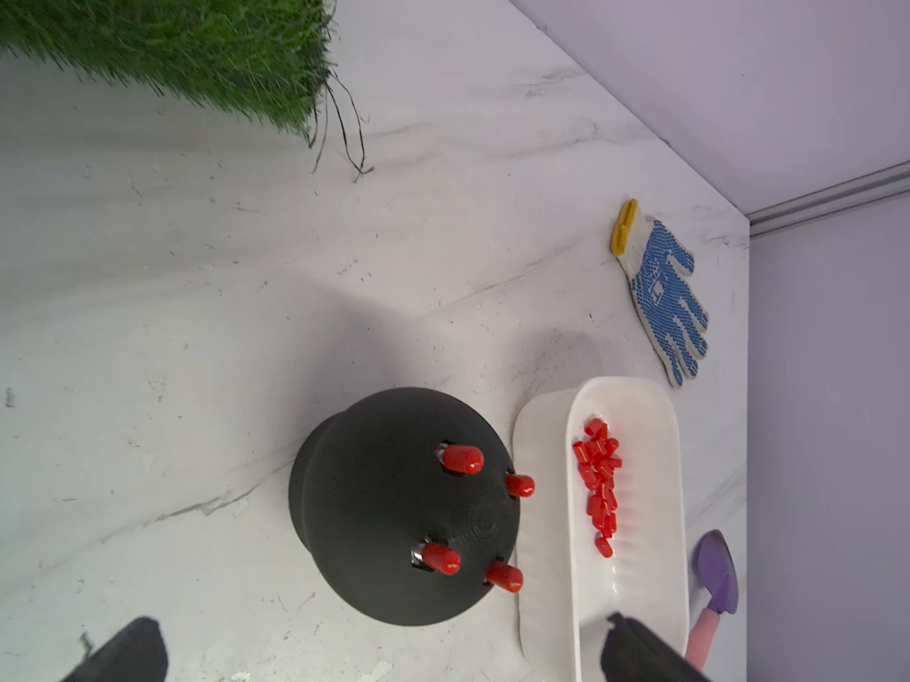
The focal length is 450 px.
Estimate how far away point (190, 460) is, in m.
0.248
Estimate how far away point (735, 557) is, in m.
0.607
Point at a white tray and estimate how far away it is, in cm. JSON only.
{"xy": [567, 564], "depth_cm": 31.8}
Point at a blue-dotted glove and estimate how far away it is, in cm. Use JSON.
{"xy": [656, 260], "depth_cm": 52.0}
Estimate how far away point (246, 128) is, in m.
0.275
